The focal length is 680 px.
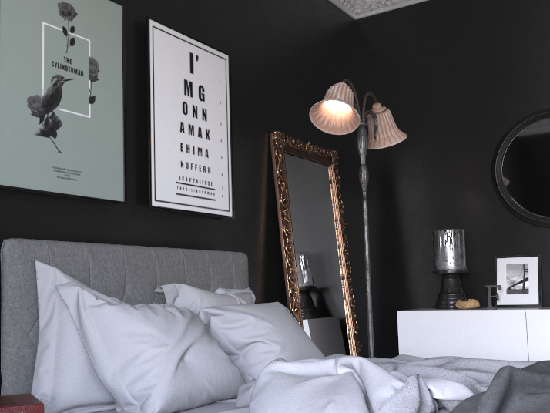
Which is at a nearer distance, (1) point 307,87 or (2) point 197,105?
(2) point 197,105

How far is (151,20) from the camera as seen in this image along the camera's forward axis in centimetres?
383

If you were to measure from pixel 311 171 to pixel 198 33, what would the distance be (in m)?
1.51

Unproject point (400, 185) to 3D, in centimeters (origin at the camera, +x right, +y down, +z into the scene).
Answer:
(109, -18, 600)

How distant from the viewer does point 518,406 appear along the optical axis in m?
1.90

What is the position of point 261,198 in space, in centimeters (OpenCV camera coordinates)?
(-9, -6, 473)

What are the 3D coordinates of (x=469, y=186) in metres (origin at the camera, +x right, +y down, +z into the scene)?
(1.59, -0.17, 5.69)

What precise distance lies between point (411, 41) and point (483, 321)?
2.57 metres

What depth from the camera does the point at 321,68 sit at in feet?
18.7

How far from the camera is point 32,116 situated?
305 centimetres

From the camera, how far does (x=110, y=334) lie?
8.77 feet

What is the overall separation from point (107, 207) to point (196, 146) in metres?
0.80

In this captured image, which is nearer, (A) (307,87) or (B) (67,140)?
(B) (67,140)

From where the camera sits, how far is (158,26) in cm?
388

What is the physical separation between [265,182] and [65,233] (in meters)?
1.86

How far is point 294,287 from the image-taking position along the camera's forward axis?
4.73 meters

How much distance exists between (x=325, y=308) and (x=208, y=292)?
66.7 inches

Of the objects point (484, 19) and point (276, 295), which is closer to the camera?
point (276, 295)

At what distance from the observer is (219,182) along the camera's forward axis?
4.24 metres

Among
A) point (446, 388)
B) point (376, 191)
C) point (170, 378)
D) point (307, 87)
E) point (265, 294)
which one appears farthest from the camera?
point (376, 191)

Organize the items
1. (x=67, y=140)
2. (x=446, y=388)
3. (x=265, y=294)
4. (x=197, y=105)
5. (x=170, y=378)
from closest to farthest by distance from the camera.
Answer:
(x=446, y=388) → (x=170, y=378) → (x=67, y=140) → (x=197, y=105) → (x=265, y=294)

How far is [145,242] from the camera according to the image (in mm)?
3684

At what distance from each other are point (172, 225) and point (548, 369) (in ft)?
6.96
